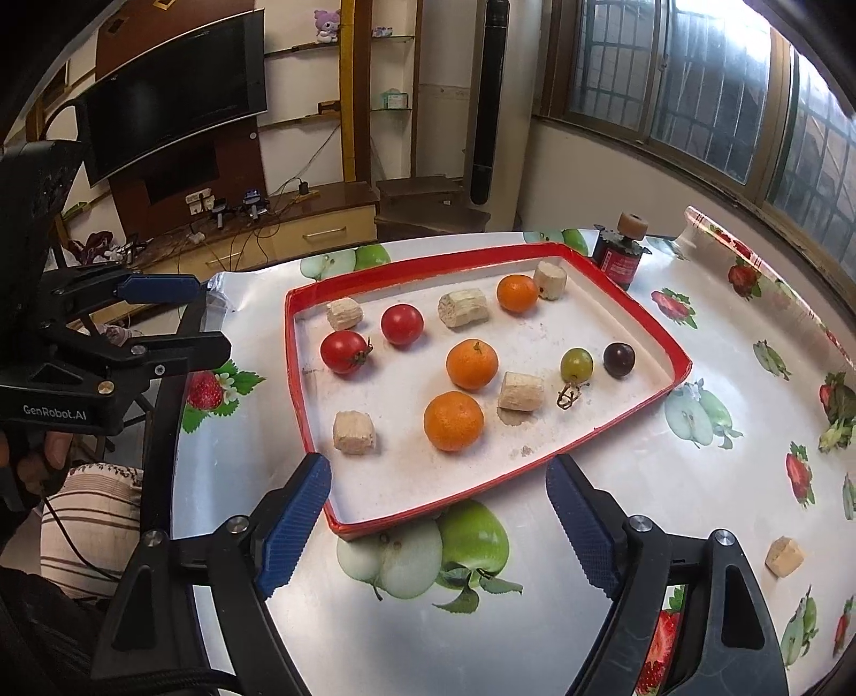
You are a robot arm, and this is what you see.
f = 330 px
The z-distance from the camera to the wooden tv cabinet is 154.7 cm.
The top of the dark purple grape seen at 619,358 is 2.5 cm above the table.
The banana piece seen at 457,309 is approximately 2.8 cm in width.
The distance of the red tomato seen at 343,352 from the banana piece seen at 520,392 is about 11.9 cm.
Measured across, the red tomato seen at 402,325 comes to 3.1 cm.
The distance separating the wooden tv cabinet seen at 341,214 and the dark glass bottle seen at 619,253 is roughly 157.6 cm.
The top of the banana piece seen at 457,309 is 2.5 cm above the table.
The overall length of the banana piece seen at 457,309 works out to 4.1 cm.
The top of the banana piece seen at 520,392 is 2.4 cm above the table.
